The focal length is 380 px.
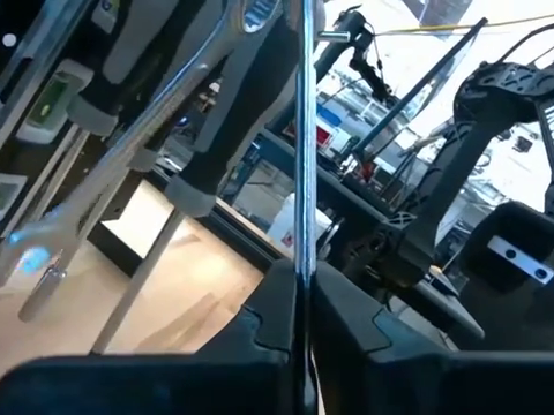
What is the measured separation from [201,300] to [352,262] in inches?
9.30

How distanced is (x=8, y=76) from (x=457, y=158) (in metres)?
0.487

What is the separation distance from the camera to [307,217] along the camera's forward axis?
97 mm

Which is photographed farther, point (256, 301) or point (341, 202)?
point (341, 202)

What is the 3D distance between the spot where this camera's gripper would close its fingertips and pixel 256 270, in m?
0.415

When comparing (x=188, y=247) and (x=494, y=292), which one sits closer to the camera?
(x=494, y=292)

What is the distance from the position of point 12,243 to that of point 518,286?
304mm

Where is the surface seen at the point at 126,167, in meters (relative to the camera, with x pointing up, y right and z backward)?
(0.018, -0.070, -0.171)

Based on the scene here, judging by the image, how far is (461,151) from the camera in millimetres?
495

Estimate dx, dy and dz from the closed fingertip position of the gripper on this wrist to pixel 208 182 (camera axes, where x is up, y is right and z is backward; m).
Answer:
(0.031, -0.037, -0.052)

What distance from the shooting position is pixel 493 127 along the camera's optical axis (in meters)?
0.494

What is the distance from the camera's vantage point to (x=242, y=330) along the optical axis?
65 mm

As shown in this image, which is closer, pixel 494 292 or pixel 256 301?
pixel 256 301

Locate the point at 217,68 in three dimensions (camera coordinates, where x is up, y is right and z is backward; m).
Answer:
(0.059, -0.025, -0.159)

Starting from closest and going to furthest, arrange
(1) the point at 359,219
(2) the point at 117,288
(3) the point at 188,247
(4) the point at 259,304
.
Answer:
(4) the point at 259,304 < (2) the point at 117,288 < (3) the point at 188,247 < (1) the point at 359,219

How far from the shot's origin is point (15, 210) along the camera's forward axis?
193 millimetres

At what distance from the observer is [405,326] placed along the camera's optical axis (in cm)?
6.8

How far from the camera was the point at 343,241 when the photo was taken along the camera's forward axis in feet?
3.138

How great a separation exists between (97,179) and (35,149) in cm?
4.4

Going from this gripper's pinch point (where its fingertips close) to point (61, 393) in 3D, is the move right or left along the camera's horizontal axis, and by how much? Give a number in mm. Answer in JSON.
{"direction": "left", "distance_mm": 28}

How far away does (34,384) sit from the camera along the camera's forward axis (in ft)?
0.114

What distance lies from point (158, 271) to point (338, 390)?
308mm

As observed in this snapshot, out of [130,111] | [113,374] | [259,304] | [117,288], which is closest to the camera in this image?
[113,374]

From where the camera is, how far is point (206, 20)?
0.160 meters

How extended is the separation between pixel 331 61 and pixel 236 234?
700 mm

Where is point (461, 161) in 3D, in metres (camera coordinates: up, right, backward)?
(0.060, 0.241, -0.494)

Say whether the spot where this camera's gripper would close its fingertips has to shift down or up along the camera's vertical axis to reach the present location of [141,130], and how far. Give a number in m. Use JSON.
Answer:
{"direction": "up", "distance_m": 0.053}
